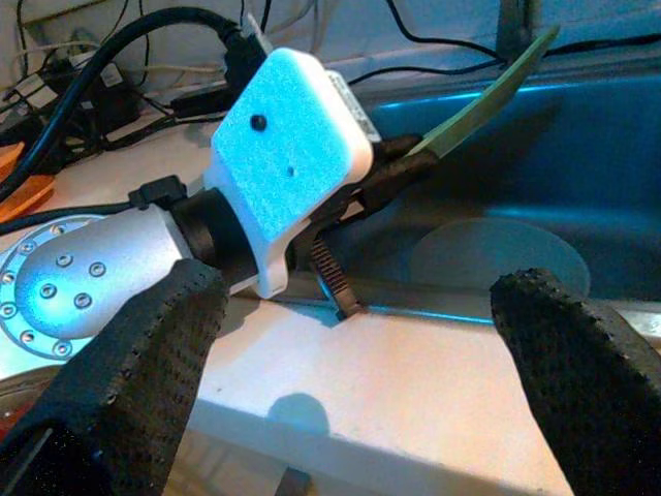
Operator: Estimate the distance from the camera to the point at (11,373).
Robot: 137 mm
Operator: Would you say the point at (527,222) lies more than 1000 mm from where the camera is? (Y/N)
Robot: N
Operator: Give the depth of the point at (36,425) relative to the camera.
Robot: 54 mm
